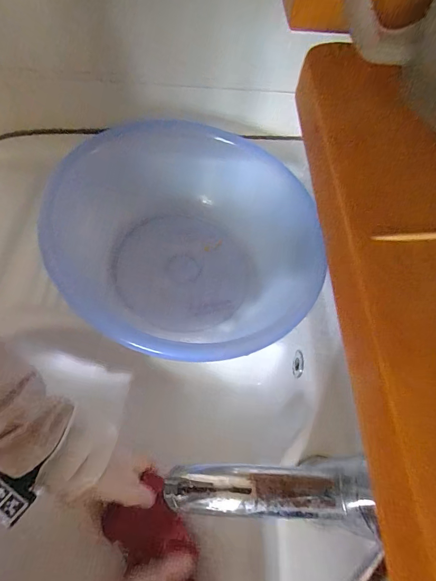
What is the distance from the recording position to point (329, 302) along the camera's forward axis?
1.249ft

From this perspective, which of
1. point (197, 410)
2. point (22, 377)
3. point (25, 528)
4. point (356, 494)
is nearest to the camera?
point (356, 494)

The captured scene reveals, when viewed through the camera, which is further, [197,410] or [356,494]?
[197,410]

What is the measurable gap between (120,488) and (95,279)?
254 millimetres

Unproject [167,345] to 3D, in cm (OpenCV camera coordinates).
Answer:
(-4.7, 5.0, 30.7)

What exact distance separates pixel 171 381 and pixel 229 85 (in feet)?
1.385

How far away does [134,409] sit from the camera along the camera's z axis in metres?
0.486

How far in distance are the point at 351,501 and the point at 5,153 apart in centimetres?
59.7

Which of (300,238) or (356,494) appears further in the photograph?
(300,238)

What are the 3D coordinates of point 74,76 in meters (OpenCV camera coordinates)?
(-0.193, -0.287, 0.449)

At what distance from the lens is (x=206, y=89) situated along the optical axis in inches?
18.26

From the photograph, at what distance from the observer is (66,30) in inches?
15.31

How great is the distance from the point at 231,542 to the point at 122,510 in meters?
0.144

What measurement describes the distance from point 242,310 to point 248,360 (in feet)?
0.286

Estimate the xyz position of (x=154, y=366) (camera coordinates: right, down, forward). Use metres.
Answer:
(-0.092, 0.111, 0.486)

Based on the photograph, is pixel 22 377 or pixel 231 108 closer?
pixel 22 377

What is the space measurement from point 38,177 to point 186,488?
0.450 meters

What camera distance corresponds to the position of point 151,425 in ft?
1.609

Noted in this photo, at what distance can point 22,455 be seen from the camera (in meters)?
0.306

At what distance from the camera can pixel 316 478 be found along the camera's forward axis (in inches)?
7.97

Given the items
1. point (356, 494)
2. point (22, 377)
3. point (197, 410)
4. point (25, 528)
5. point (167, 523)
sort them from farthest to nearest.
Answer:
point (197, 410)
point (167, 523)
point (25, 528)
point (22, 377)
point (356, 494)

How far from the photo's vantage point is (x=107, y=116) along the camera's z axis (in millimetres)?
499

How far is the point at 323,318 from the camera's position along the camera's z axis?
39.2 cm
